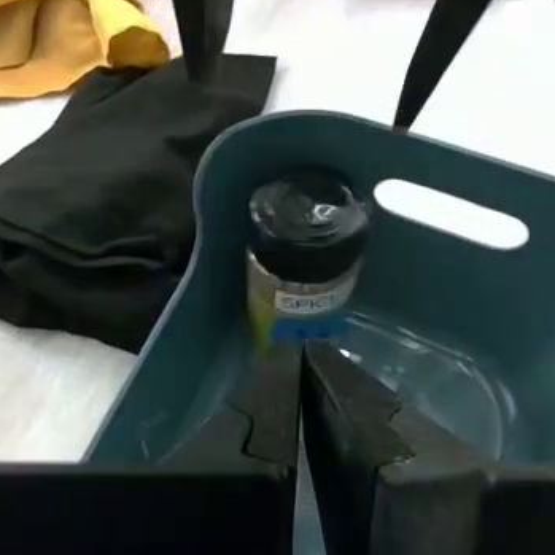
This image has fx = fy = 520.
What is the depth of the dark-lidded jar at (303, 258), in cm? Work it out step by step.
Real span ≈ 4.5 cm
Edges: (247, 258), (360, 258)
Span in pixels = 360 - 247 = 113 px
Depth = focal length · real span / span in pixels = 520 · 4.5 / 113 = 20.7 cm
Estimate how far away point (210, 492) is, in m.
0.034
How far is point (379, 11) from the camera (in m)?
0.410
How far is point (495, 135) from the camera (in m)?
0.351
